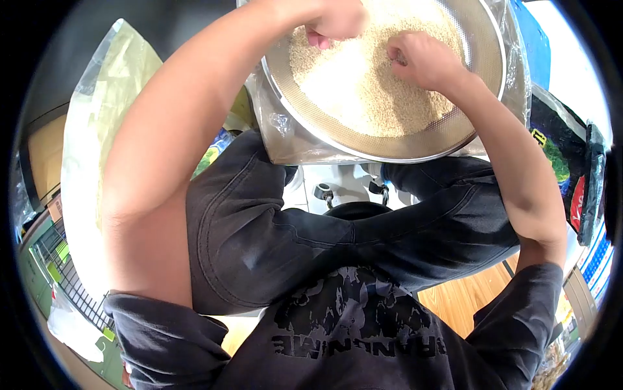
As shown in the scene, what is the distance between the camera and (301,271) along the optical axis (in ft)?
0.861

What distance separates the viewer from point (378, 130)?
0.317 meters

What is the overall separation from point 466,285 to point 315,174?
918mm

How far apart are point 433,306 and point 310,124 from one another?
3.014ft

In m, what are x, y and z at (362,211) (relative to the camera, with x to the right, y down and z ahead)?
(0.137, 0.048, 0.572)

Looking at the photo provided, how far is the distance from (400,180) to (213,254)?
18.01 inches

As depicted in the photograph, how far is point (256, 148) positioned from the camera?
0.333 meters

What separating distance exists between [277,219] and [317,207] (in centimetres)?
50.9

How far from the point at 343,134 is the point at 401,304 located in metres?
0.257

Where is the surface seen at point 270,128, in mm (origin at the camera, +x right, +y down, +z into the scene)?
(-76, -111, 314)

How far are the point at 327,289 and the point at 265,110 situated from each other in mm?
276

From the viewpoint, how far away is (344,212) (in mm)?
564

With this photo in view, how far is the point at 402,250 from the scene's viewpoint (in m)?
0.314

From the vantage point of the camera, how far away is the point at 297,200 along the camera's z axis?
784mm

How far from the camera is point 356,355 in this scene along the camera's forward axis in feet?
0.490

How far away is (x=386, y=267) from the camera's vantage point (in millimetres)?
324

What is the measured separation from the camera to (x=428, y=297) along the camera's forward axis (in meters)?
0.742

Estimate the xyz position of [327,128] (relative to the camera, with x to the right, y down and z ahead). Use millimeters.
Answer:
(19, -101, 290)
